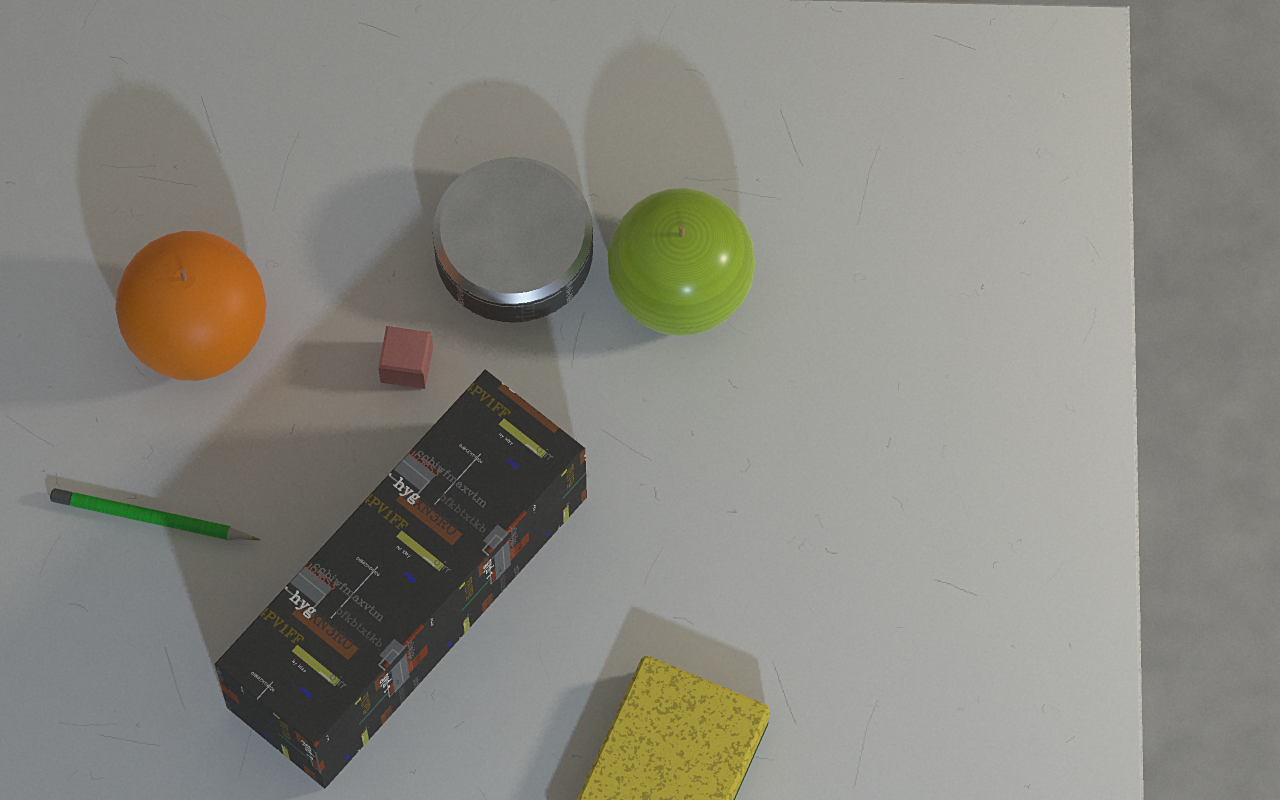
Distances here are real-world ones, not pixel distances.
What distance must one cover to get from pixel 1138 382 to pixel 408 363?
3.110 ft

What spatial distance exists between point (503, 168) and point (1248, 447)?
3.068ft

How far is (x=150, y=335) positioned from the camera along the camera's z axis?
2.31 meters

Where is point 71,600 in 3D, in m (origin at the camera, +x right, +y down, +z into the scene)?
(-0.297, 0.105, 2.322)

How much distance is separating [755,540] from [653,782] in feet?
0.49

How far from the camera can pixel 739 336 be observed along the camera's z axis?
2377 millimetres

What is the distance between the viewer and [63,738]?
7.530 feet

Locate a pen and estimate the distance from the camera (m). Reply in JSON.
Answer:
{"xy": [147, 515], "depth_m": 2.332}

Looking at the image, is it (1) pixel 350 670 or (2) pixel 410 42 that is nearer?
(1) pixel 350 670

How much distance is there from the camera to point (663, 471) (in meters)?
2.35

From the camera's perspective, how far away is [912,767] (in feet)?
7.51

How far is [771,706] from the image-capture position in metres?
2.30

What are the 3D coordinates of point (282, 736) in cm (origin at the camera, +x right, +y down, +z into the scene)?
(-18.1, 17.0, 225.4)

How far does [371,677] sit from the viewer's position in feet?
7.31

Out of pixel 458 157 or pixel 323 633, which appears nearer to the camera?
pixel 323 633

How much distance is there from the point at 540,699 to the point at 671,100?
349 mm

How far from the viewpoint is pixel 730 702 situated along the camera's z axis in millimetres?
2277

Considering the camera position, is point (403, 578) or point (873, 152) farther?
point (873, 152)

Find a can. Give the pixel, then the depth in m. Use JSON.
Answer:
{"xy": [513, 239], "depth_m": 2.359}
